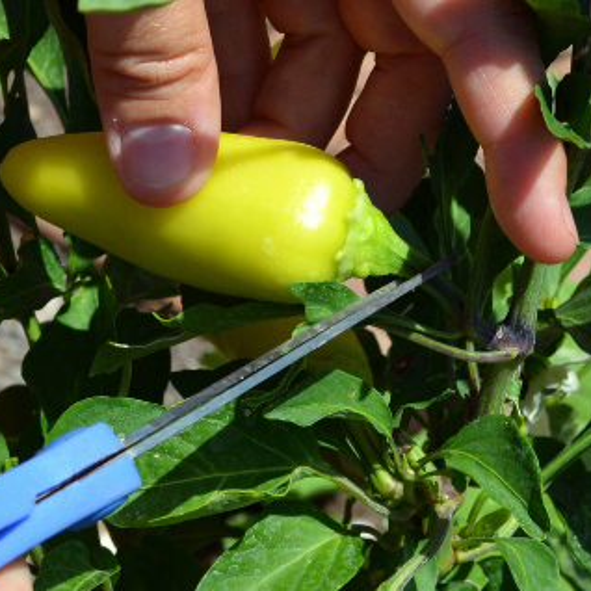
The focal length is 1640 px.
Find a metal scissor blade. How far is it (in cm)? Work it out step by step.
Pixel: (255, 374)
Edge pixels: (36, 500), (448, 259)
Size in pixels = √((448 − 36)² + (500 − 259)²) = 477 px
Real size ≈ 8.7 cm
Depth = focal length × real size / size in pixels = 1640 × 8.7 / 477 = 29.9 cm
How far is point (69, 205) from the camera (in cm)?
30.7
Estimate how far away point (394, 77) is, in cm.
36.1
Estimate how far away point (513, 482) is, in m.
0.283
